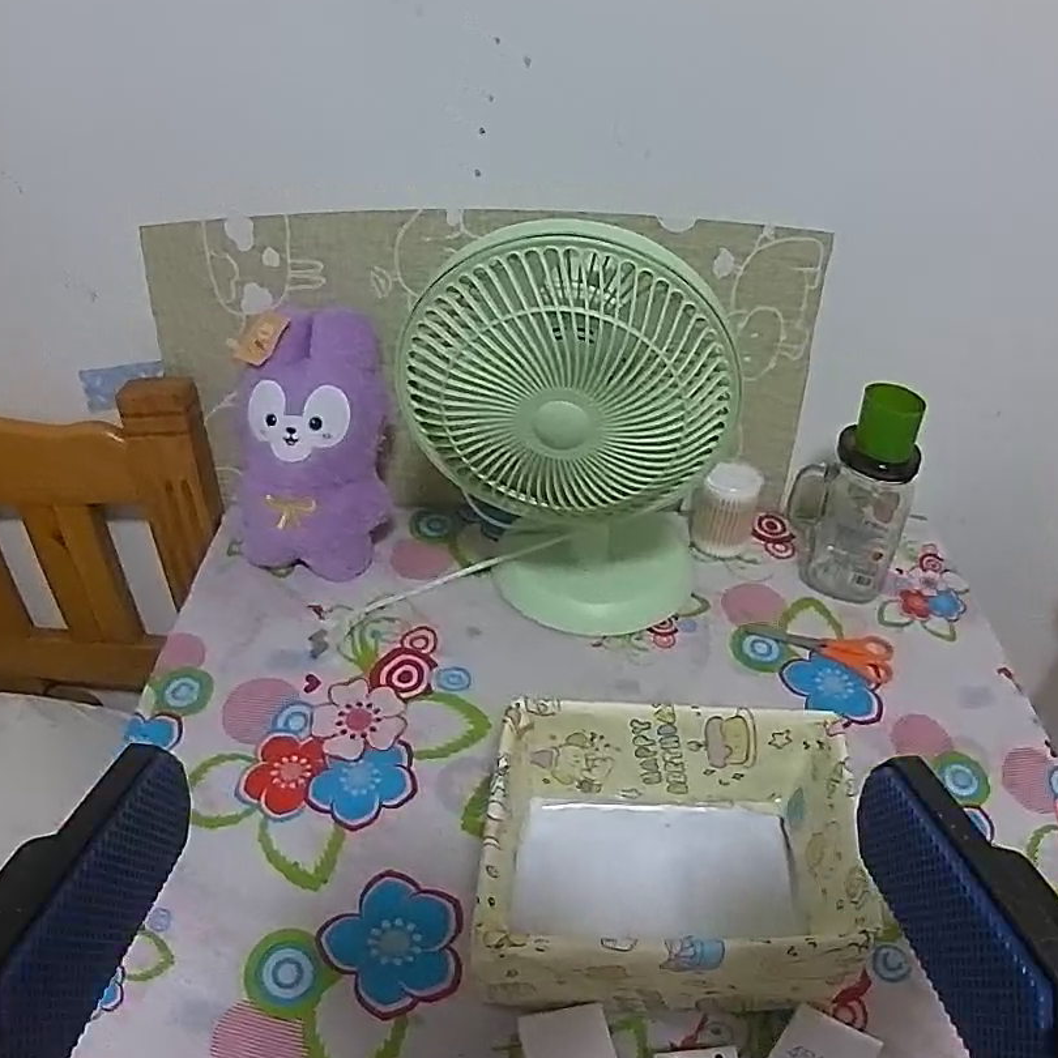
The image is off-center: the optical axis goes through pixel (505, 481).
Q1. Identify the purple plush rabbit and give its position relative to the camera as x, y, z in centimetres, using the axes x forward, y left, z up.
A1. (64.1, 17.1, 2.2)

